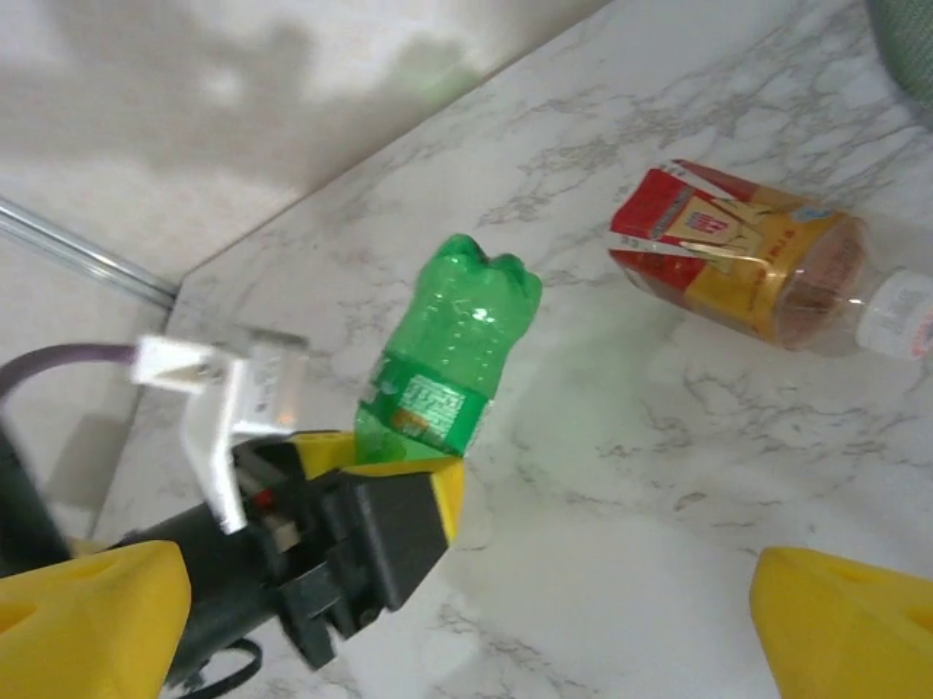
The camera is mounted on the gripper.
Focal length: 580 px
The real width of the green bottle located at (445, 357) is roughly 6cm.
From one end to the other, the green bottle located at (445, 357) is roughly 10cm.
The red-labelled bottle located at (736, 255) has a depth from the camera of 23cm.
